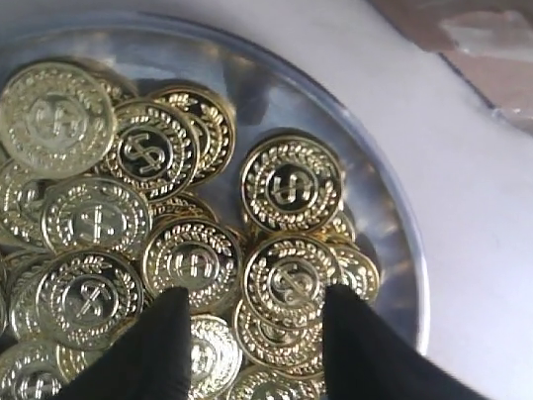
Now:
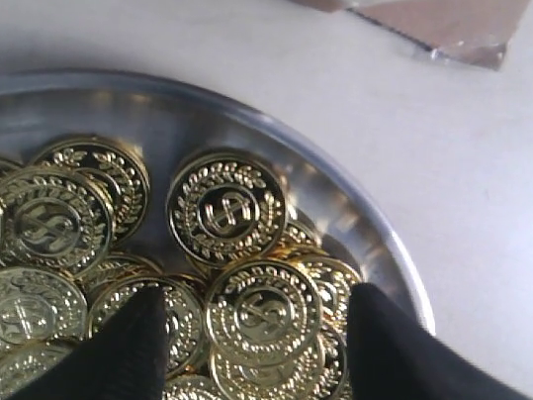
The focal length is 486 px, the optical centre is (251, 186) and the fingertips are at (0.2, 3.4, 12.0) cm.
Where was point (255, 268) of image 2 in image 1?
[299, 242]
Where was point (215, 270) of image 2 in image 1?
[264, 234]
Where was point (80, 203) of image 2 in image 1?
[177, 141]
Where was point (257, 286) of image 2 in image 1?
[295, 257]
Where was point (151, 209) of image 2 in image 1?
[229, 165]
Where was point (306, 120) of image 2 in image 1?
[374, 131]
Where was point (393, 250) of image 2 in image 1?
[417, 268]
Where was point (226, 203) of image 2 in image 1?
[293, 180]
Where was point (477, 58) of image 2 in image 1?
[527, 126]
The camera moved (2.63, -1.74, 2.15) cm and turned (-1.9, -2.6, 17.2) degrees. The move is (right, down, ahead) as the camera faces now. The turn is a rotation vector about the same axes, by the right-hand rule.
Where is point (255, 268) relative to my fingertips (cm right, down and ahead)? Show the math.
In image 1: (299, 242)
Lens distortion: small
With the camera's turn undone = (299, 242) rotated by (1.9, 2.6, -17.2) degrees = (333, 206)
Shift in x = 333 - 255 = 78 px
Pixels from centre = 333 - 251 = 82 px
Depth = (focal length * move right - pixels from centre * move ahead) / shift = (486 * 2.63 - 82 * 2.15) / 78 = (1278.18 - 176.3) / 78 = 1101.88 / 78 = 14.1 cm
Right of the camera = (x - centre x) * depth / focal length = (255 - 251) * 14.1 / 486 = 0.1 cm
Down from the camera = (y - centre y) * depth / focal length = (268 - 186) * 14.1 / 486 = 2.4 cm
From the fingertips = (right, down, depth) - fingertips = (0.1, 2.4, 14.1) - (0.2, 3.4, 12.0) = (-0.1, -1.0, 2.1) cm
Between the fingers? no
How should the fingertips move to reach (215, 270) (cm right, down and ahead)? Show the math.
In image 1: (264, 234)
Lens distortion: small
With the camera's turn undone = (264, 234) rotated by (1.9, 2.6, -17.2) degrees = (297, 209)
Shift in x = 297 - 215 = 82 px
Pixels from centre = 297 - 251 = 46 px
Depth = (focal length * move right - pixels from centre * move ahead) / shift = (486 * 2.63 - 46 * 2.15) / 82 = (1278.18 - 98.9) / 82 = 1179.28 / 82 = 14.4 cm
Right of the camera = (x - centre x) * depth / focal length = (215 - 251) * 14.4 / 486 = -1.1 cm
Down from the camera = (y - centre y) * depth / focal length = (270 - 186) * 14.4 / 486 = 2.5 cm
From the fingertips = (right, down, depth) - fingertips = (-1.1, 2.5, 14.4) - (0.2, 3.4, 12.0) = (-1.3, -0.9, 2.4) cm
Between the fingers? no
